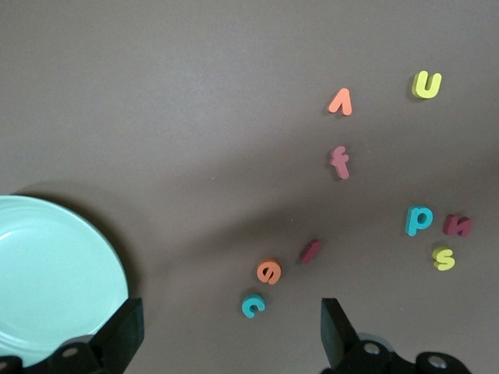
Measured at the fingertips, my distance to the plate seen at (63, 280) is 9.4 in.
